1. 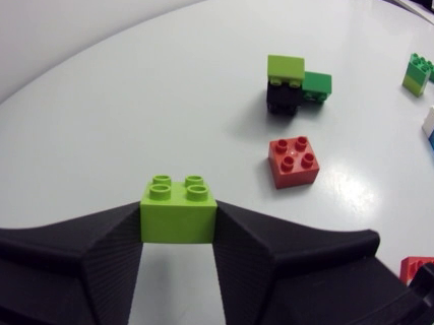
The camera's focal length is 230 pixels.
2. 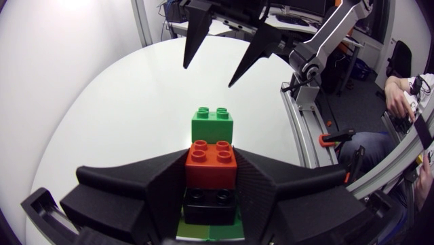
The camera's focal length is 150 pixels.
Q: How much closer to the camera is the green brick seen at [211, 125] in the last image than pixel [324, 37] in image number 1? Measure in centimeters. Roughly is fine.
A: 21 centimetres
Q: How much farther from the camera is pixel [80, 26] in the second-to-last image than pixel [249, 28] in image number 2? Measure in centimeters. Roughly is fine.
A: 21 centimetres
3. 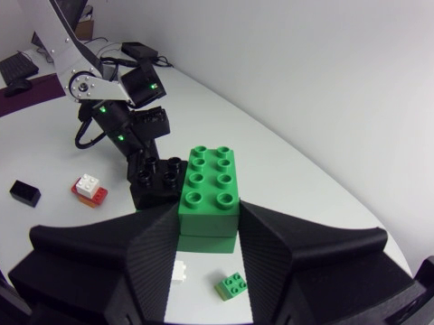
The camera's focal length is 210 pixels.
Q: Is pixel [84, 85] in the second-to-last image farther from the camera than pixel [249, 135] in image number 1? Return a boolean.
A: True
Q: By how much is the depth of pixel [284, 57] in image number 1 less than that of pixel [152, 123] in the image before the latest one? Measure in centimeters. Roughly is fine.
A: 23 centimetres
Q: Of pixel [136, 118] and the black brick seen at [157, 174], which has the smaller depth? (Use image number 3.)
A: The black brick seen at [157, 174]
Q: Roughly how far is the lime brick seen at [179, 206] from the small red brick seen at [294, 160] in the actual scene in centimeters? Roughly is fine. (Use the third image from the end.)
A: 9 centimetres
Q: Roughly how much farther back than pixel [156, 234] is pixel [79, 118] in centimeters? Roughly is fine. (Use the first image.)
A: 15 centimetres
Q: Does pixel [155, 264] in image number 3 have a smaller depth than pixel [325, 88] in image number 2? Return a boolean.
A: True
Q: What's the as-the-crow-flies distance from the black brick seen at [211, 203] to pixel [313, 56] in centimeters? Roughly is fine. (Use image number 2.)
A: 35 centimetres
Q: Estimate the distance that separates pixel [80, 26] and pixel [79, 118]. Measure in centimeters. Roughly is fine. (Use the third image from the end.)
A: 31 centimetres
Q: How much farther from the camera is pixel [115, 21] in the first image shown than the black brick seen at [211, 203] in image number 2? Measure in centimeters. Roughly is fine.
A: 36 centimetres
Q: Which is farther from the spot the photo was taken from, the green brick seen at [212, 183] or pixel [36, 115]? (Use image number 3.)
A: Pixel [36, 115]
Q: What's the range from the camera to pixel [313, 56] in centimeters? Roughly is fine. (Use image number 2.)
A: 28 centimetres
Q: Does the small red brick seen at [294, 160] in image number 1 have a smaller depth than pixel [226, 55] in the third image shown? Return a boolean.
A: True
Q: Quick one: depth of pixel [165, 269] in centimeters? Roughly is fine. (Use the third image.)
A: 7 centimetres
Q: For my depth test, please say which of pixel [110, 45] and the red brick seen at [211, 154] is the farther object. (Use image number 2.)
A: Pixel [110, 45]
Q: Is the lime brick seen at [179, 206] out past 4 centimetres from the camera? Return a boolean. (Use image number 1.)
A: True
